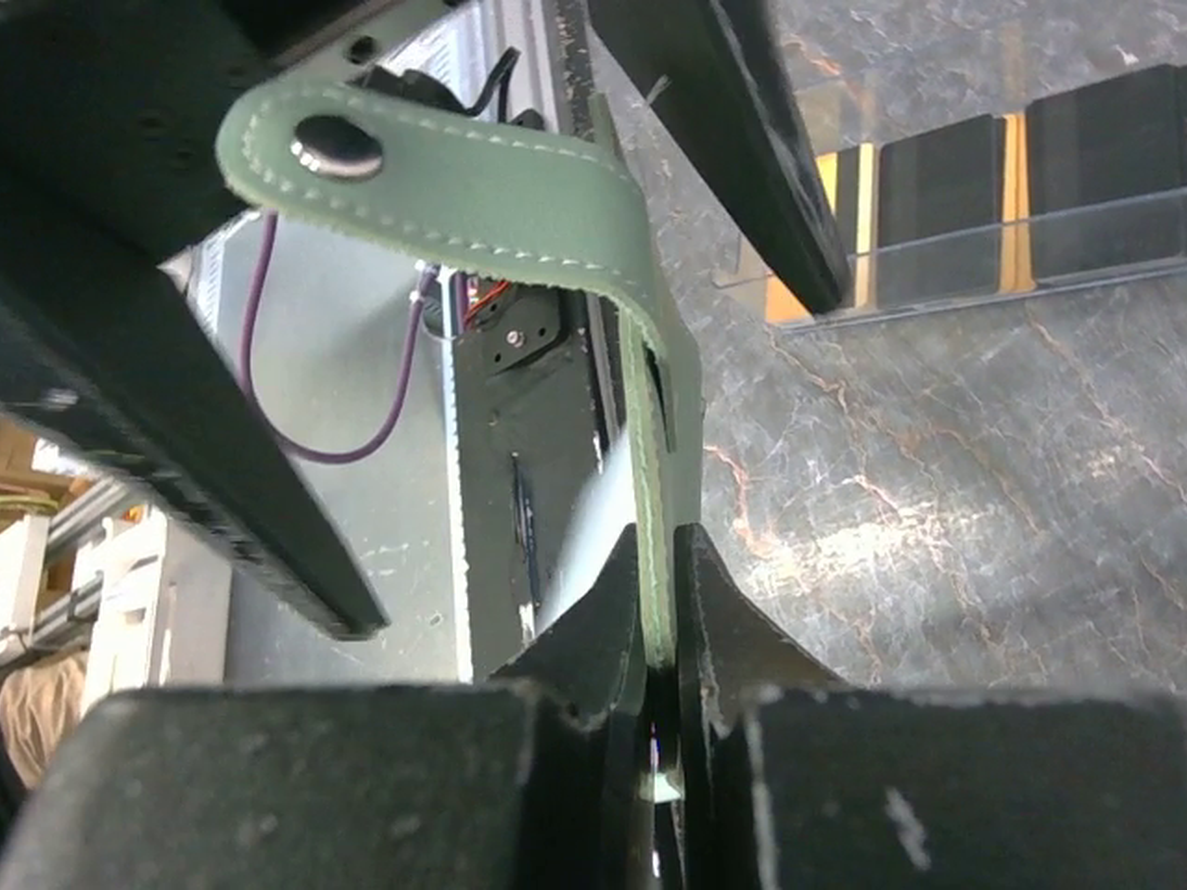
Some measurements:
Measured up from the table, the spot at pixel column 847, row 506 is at 0.0 inches.
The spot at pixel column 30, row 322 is 12.2 inches above the table.
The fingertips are 8.5 inches off the table.
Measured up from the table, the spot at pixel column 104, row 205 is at 11.8 inches.
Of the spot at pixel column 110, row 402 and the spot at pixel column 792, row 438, the spot at pixel column 110, row 402 is higher.
